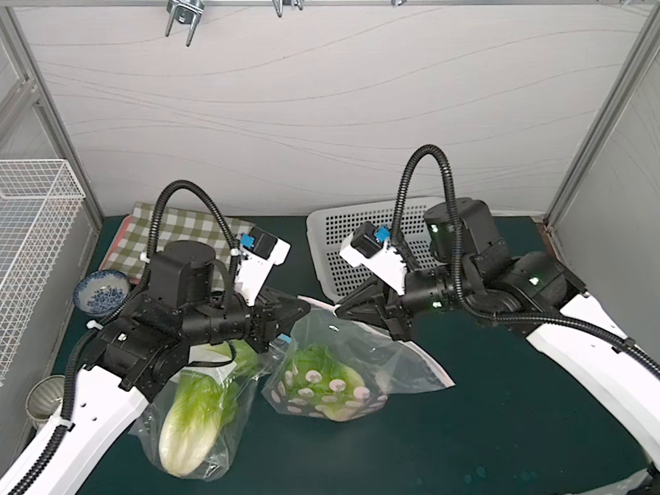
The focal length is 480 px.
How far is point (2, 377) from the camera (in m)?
0.606
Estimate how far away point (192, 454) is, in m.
0.796
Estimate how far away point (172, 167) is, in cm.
113.2
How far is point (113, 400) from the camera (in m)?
0.455
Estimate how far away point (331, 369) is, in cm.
77.4
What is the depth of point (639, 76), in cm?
93.9
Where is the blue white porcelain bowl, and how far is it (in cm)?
(104, 297), 106.7 cm
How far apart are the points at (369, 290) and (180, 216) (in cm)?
76.3
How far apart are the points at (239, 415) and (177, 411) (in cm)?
11.8
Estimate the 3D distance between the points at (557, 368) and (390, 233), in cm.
22.0
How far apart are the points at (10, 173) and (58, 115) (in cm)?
28.9
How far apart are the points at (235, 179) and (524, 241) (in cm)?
74.0
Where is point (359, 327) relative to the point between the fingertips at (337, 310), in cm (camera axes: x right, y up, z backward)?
2.9, -2.3, 0.1
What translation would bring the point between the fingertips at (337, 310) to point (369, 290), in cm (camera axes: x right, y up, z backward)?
3.7, 3.0, 5.4
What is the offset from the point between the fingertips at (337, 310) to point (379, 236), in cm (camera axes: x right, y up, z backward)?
4.2, 9.5, 10.0
